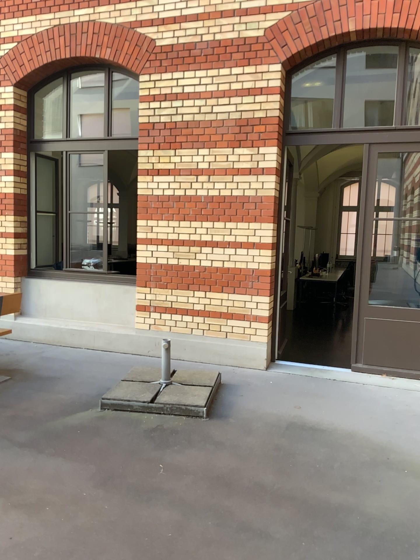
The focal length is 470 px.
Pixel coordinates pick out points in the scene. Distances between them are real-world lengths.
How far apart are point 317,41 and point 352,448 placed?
12.2ft

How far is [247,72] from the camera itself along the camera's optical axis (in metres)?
4.72

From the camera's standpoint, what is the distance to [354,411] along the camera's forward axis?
3803mm

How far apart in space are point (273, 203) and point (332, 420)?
2227 millimetres

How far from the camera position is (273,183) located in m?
4.76

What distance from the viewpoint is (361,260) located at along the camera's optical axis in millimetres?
4832

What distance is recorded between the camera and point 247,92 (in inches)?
186

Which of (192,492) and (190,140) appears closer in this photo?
(192,492)

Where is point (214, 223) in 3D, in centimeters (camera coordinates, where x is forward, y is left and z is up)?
(497, -4, 59)

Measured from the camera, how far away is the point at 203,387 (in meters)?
4.04

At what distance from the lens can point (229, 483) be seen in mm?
2674

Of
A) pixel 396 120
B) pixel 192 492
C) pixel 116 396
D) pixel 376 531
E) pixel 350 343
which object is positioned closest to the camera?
pixel 376 531

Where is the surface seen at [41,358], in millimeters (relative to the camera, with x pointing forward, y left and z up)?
(4844, 1764, -838)

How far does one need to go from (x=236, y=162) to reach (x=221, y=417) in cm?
261

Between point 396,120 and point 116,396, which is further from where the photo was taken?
point 396,120

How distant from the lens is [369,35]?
14.5 ft

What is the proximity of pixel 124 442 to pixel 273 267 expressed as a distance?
2441 millimetres

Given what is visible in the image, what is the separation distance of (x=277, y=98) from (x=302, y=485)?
359 cm

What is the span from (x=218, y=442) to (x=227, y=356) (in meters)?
1.76

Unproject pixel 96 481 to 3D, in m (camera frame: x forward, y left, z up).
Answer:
(2.64, 0.65, -1.15)

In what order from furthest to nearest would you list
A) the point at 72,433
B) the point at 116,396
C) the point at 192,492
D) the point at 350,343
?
1. the point at 350,343
2. the point at 116,396
3. the point at 72,433
4. the point at 192,492

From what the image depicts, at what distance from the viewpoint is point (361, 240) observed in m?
4.83

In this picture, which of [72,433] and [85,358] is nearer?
[72,433]
